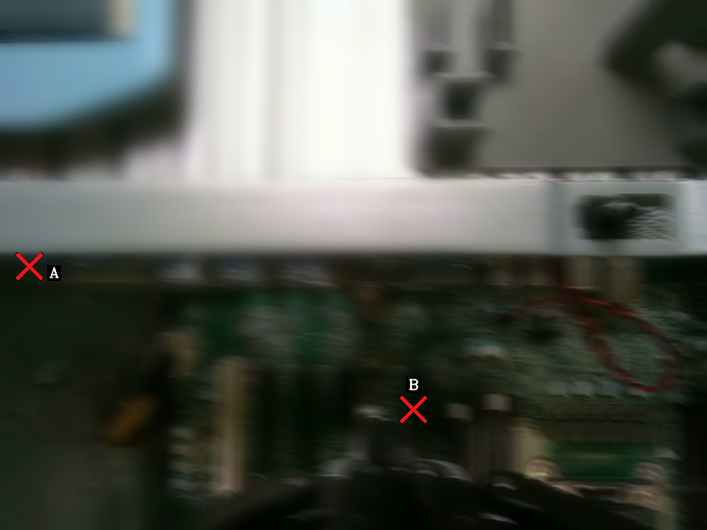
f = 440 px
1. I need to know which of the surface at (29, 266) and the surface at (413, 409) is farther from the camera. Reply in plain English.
That's the surface at (413, 409).
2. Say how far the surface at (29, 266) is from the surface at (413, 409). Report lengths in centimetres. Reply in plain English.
About 18.6 cm.
